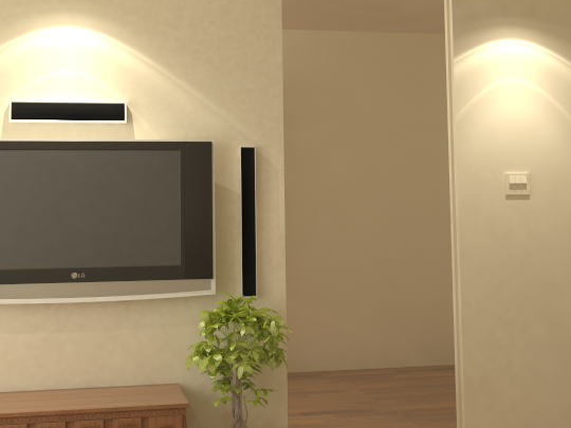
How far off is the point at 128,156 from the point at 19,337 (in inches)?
39.5

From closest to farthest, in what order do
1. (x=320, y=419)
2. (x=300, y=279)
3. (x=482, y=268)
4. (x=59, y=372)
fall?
1. (x=59, y=372)
2. (x=482, y=268)
3. (x=320, y=419)
4. (x=300, y=279)

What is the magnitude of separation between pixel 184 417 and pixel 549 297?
2126 millimetres

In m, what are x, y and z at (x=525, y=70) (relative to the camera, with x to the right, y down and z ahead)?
(1.32, -0.79, 5.10)

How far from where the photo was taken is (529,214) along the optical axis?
509cm

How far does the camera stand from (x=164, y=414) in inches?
164

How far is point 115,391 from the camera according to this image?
4488 mm

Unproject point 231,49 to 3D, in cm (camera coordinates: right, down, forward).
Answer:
(-28, -85, 477)

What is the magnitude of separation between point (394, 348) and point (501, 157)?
11.7ft

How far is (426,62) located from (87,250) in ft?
15.6

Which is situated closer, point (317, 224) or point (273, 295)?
point (273, 295)

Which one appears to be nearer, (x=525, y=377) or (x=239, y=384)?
(x=239, y=384)

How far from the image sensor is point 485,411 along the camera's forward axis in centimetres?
502

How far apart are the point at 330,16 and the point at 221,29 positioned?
1.42 metres

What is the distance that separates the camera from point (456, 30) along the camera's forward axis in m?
5.02

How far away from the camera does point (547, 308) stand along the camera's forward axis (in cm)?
510

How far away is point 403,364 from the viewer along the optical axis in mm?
8335

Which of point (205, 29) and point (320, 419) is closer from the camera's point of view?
point (205, 29)

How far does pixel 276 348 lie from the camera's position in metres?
4.42

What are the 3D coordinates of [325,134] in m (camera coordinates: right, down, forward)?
(0.35, -0.70, 8.21)

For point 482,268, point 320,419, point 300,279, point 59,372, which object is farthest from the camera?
point 300,279

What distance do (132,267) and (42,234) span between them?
452mm

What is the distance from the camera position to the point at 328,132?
822 centimetres
